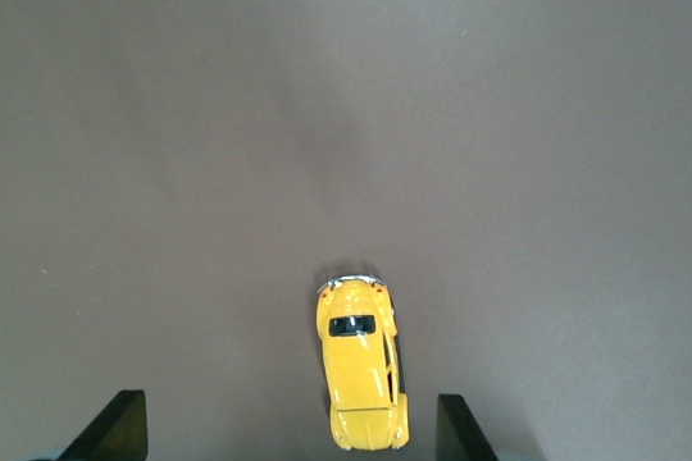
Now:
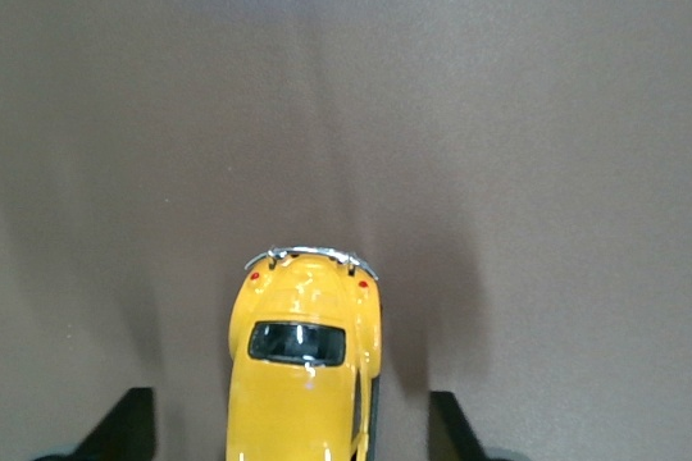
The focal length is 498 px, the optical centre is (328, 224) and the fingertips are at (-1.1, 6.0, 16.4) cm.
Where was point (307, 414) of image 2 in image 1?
[363, 359]
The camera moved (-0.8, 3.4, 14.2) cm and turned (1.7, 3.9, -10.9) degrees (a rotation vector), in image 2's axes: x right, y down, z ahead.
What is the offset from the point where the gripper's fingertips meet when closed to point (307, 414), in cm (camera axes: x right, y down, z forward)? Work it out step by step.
Same point in image 1: (363, 359)
Lens distortion: small
With the camera's turn undone = (363, 359) rotated by (-1.7, -3.9, 10.9) degrees = (302, 376)
Shift in y = 376 - 414 = -38 px
Pixels from centre = 376 - 224 = 152 px
Depth = (focal length * move down - pixels from centre * move ahead) / shift = (498 * 3.4 - 152 * 14.2) / (-38) = (1693.2 - 2158.4) / (-38) = -465.2 / (-38) = 12.2 cm
Right of the camera = (x - centre x) * depth / focal length = (307 - 328) * 12.2 / 498 = -0.5 cm
Down from the camera = (y - centre y) * depth / focal length = (414 - 224) * 12.2 / 498 = 4.7 cm
Offset = (right, down, depth) - fingertips = (-0.5, 4.7, 12.2) - (-1.1, 6.0, 16.4) = (0.6, -1.3, -4.2) cm
Between the fingers? maybe
